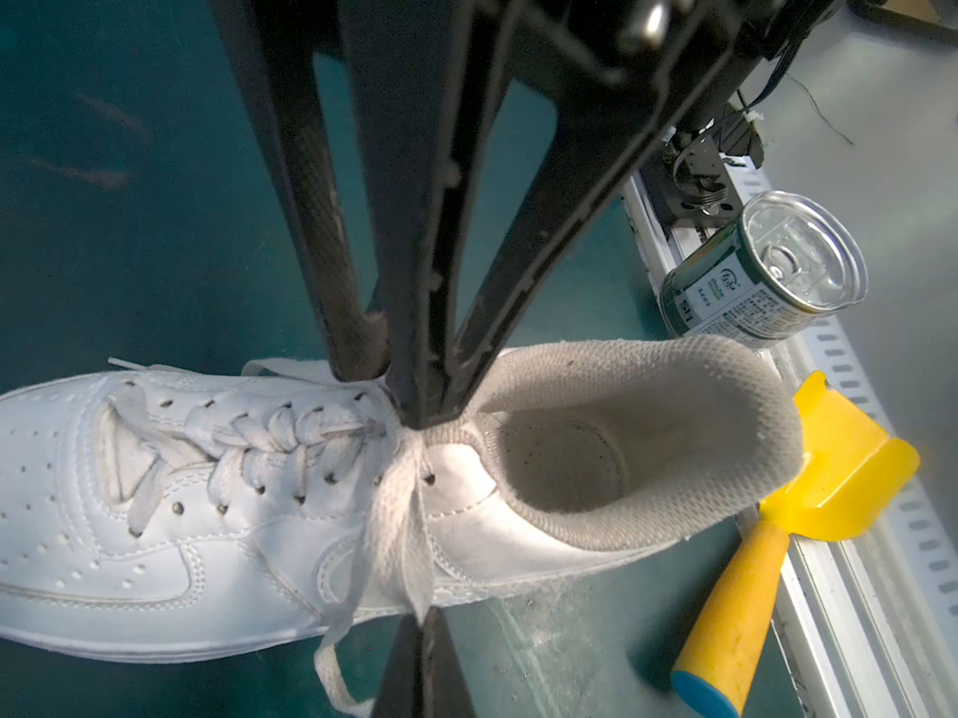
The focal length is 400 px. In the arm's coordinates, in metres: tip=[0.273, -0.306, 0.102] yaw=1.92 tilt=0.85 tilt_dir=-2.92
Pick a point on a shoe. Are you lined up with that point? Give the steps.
Shoe: pixel (159, 514)
Where the gripper would land if it went straight down: (387, 600)
Gap right in the image ~ -0.072 m
Gap up in the image ~ 0.027 m
Image right, in the arm's axes = (cos(yaw), sin(yaw)) = (cos(1.92), sin(1.92)) = (-0.342, 0.940)
Image up, in the arm's axes = (-sin(yaw), cos(yaw)) = (-0.940, -0.342)
Move = gap right * image right + gap up * image up = -0.072 * (-0.342, 0.940) + 0.027 * (-0.940, -0.342) = (-0.001, -0.077) m
Goal = tip + move = (0.273, -0.306) + (-0.001, -0.077) = (0.272, -0.383) m
Length of the move = sqrt((-0.001)**2 + (-0.077)**2) = 0.077 m
Lined up (within 0.02 m)? 0.077 >= 0.02, so no
